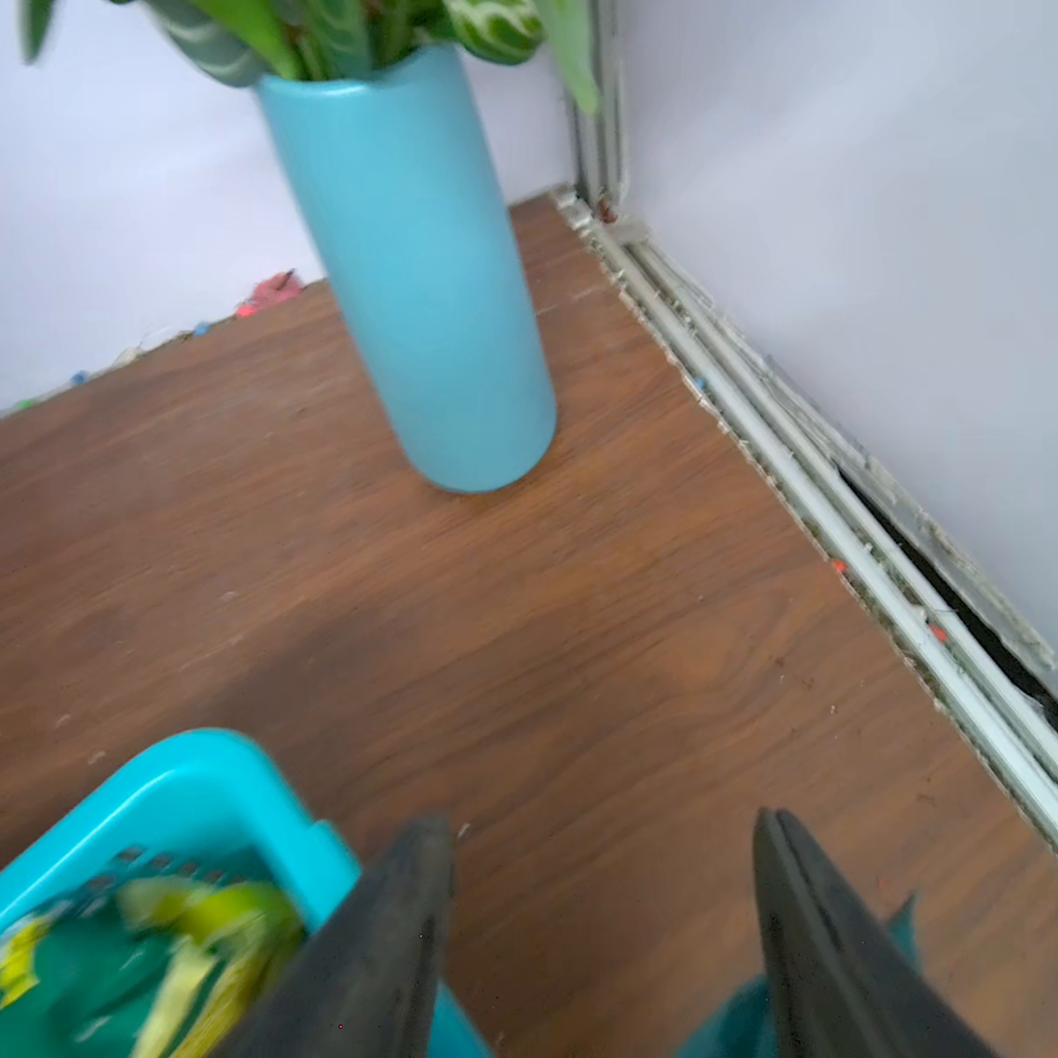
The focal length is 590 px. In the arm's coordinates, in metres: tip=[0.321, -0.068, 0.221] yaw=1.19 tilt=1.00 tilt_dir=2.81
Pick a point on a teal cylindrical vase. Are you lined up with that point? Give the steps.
Teal cylindrical vase: pixel (417, 275)
Going straight down, the gripper lands at: (625, 878)
Gap right in the picture ≈ -0.082 m
Gap up in the picture ≈ 0.205 m
Picture right, in the arm's axes = (cos(yaw), sin(yaw)) = (cos(1.19), sin(1.19)) = (0.372, 0.928)
Picture up, in the arm's axes = (-sin(yaw), cos(yaw)) = (-0.928, 0.372)
Move = gap right × picture right + gap up × picture up = -0.082 × (0.372, 0.928) + 0.205 × (-0.928, 0.372) = (-0.221, 0.000) m
Target = tip + move = (0.321, -0.068) + (-0.221, 0.000) = (0.100, -0.068) m
Length of the move = √((-0.221)² + 0.000²) = 0.221 m
Lined up (within 0.02 m)? 0.221 ≥ 0.02, so no
